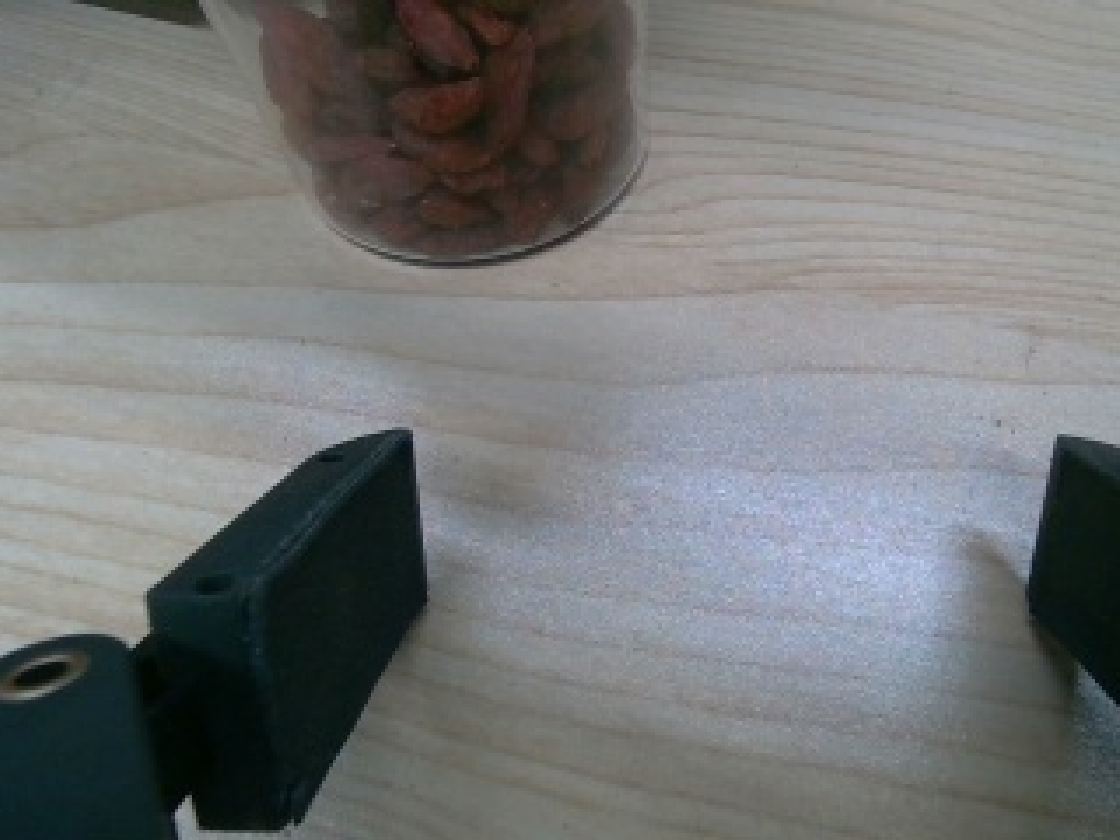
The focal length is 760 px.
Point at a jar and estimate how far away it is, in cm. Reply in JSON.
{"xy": [453, 106], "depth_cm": 10.2}
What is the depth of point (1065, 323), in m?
0.122
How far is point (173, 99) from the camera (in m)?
0.147
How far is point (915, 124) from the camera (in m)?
0.144
